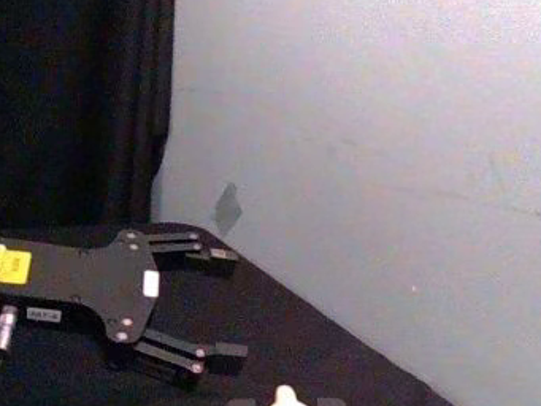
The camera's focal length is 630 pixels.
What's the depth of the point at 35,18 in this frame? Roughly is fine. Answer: 875 millimeters
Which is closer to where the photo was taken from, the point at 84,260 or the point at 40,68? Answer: the point at 84,260
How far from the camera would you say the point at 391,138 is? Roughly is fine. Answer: 586 millimeters
